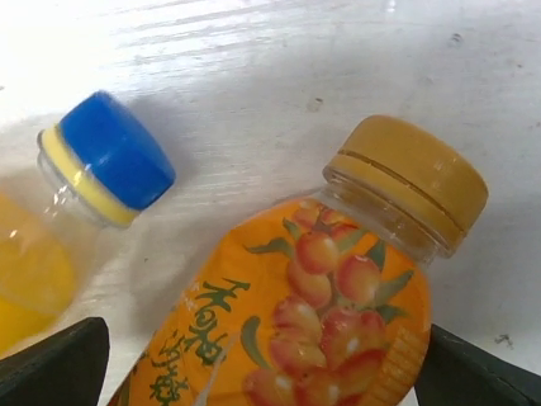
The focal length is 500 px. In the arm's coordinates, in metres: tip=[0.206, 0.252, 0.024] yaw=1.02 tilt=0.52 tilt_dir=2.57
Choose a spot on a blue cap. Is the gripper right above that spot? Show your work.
Blue cap: pixel (114, 149)
Where the gripper would land: (258, 331)
Error right in the image ~ -0.034 m
Error up in the image ~ 0.054 m
Image right, in the arm's axes = (cos(yaw), sin(yaw)) = (cos(1.02), sin(1.02)) = (0.523, 0.852)
Image up, in the arm's axes = (-sin(yaw), cos(yaw)) = (-0.852, 0.523)
Move = error right * image right + error up * image up = -0.034 * (0.523, 0.852) + 0.054 * (-0.852, 0.523) = (-0.064, -0.001) m
New position = tip + move = (0.206, 0.252) + (-0.064, -0.001) = (0.142, 0.251) m
Distance to move = sqrt((-0.064)**2 + (-0.001)**2) = 0.064 m
Lined up (within 0.02 m)? 0.064 >= 0.02, so no
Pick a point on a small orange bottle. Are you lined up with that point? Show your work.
Small orange bottle: pixel (284, 358)
Where the gripper would land: (258, 331)
Error right in the image ~ 0.006 m
Error up in the image ~ 0.015 m (measured parallel to the ground, though from here the point appears below the landing spot)
Image right, in the arm's axes = (cos(yaw), sin(yaw)) = (cos(1.02), sin(1.02)) = (0.523, 0.852)
Image up, in the arm's axes = (-sin(yaw), cos(yaw)) = (-0.852, 0.523)
Move = error right * image right + error up * image up = 0.006 * (0.523, 0.852) + 0.015 * (-0.852, 0.523) = (-0.010, 0.013) m
New position = tip + move = (0.206, 0.252) + (-0.010, 0.013) = (0.196, 0.265) m
Distance to move = sqrt((-0.010)**2 + 0.013**2) = 0.016 m
Lined up (within 0.02 m)? 0.016 < 0.02, so yes
